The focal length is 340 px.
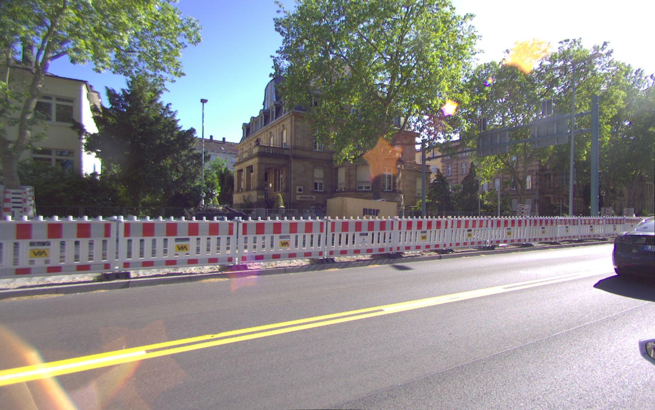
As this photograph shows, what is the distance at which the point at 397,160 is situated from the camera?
34.4m

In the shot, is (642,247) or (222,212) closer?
(642,247)

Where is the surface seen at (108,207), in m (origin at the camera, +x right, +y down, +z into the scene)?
(-13.66, 0.00, 20.77)

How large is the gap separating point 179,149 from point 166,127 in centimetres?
214

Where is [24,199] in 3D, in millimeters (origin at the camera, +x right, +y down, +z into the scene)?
(-13925, -370, 15294)

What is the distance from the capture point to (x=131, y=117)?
1945 cm

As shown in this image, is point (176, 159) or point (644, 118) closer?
point (176, 159)

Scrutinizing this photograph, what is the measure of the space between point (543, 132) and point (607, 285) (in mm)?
17218

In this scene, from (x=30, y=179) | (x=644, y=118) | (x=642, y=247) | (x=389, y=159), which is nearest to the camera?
(x=642, y=247)

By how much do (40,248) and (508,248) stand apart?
19180 mm

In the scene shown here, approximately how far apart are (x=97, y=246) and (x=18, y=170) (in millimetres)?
7991

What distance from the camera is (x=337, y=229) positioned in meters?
8.69

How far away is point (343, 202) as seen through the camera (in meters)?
19.6

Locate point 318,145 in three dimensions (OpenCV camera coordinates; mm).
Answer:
(-1215, -6234, 35348)

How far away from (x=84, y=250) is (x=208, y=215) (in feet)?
19.9

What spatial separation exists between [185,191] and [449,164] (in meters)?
57.1

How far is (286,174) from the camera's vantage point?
110 feet

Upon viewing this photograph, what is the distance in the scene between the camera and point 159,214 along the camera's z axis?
21.8 m

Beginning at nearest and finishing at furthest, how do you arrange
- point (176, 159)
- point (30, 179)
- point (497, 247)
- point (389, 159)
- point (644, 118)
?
point (497, 247), point (30, 179), point (176, 159), point (389, 159), point (644, 118)

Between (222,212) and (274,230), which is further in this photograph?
(222,212)

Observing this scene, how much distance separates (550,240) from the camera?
13.8 metres

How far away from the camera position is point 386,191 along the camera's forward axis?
33056 millimetres

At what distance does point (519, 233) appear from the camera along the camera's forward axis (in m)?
12.6
